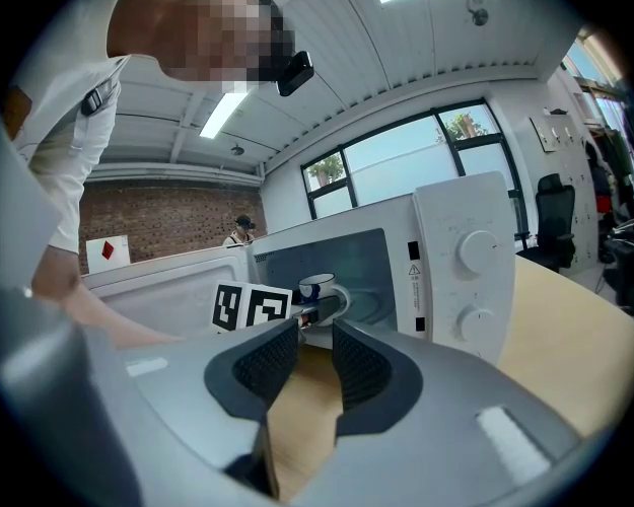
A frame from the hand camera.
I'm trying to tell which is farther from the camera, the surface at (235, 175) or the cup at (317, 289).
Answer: the surface at (235, 175)
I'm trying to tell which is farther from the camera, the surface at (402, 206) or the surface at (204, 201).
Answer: the surface at (204, 201)
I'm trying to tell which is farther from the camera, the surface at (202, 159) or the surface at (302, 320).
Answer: the surface at (202, 159)
